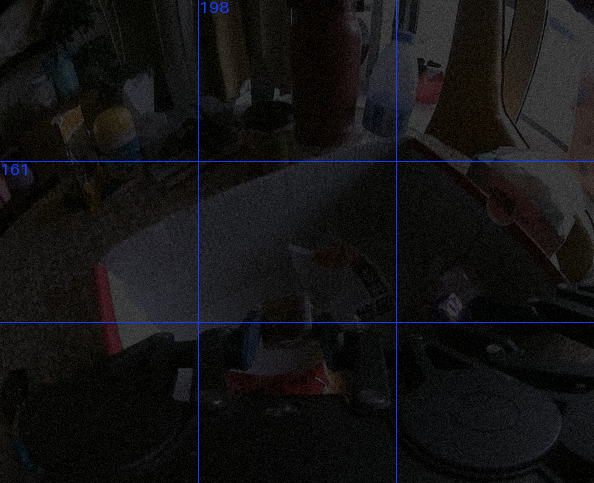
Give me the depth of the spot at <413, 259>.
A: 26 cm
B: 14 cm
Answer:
A: 26 cm
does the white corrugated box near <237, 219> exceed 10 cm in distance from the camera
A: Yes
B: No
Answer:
A: Yes
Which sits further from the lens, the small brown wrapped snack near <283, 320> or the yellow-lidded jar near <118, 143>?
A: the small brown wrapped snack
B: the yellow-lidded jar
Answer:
B: the yellow-lidded jar
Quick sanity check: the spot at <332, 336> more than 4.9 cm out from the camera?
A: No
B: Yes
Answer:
B: Yes
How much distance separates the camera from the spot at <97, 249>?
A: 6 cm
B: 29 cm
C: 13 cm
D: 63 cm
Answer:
B: 29 cm
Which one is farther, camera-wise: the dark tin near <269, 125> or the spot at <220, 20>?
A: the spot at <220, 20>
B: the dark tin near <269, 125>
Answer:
A: the spot at <220, 20>
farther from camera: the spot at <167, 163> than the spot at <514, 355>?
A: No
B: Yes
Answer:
B: Yes
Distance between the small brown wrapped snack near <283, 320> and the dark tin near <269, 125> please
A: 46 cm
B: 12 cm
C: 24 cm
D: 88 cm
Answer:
C: 24 cm
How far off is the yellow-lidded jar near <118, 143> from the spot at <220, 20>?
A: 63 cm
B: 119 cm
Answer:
B: 119 cm
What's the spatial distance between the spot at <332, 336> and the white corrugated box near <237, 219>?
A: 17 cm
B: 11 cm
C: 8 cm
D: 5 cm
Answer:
B: 11 cm
